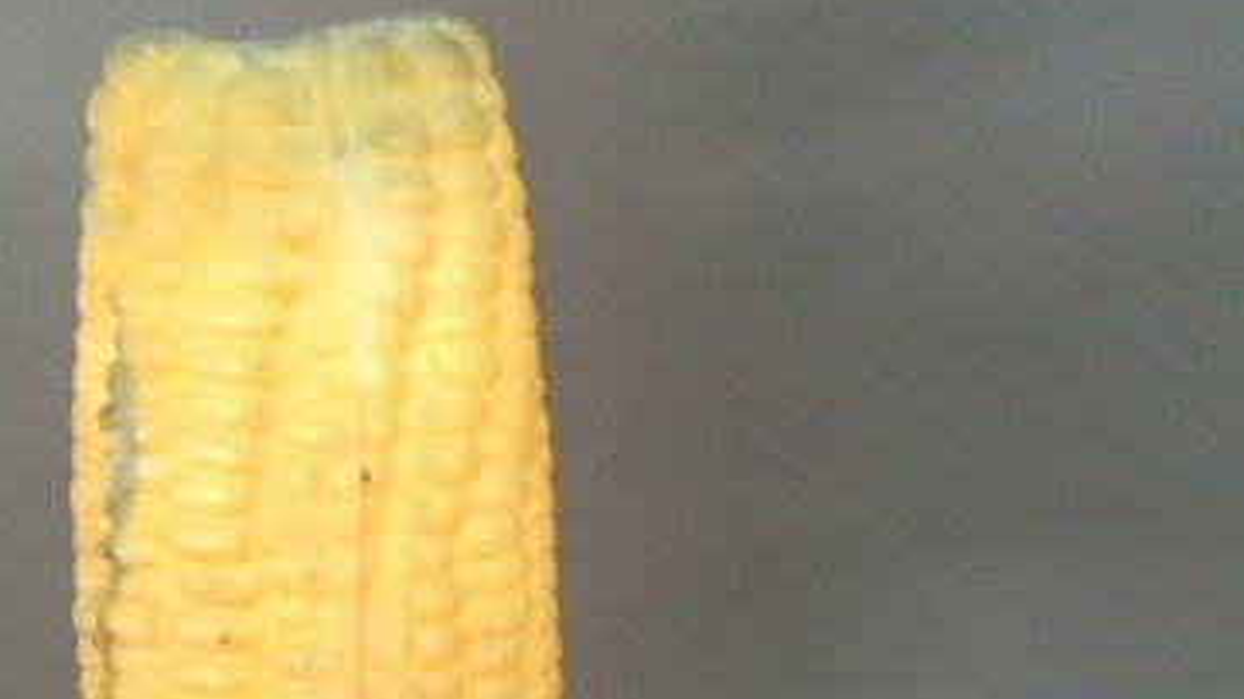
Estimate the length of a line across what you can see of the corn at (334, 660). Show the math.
Actual span ≈ 4.5 cm
Opposite edges: (78, 671), (558, 652)
Apparent span = √((558 − 78)² + (671 − 652)²) = 480 px
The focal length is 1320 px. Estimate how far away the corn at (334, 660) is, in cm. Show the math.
Distance from the camera = focal length × actual span / apparent span = 1320 × 4.5 / 480 = 12.4 cm
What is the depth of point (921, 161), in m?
0.269
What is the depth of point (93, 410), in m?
0.118
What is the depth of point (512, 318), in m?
0.119
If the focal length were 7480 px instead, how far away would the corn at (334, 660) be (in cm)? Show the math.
Distance from the camera = focal length × actual span / apparent span = 7480 × 4.5 / 480 = 70.1 cm
